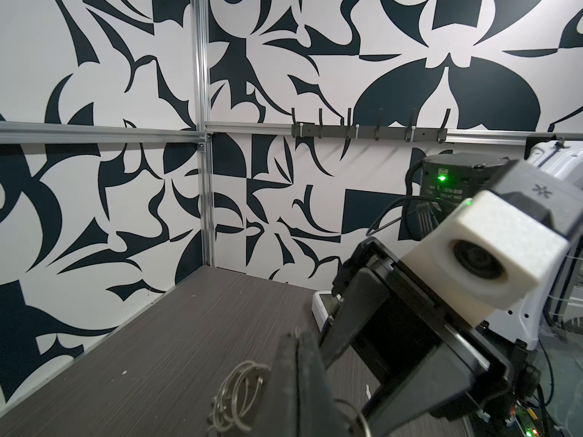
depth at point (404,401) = 4.5 inches.
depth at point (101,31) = 18.9 inches.
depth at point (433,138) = 23.7 inches.
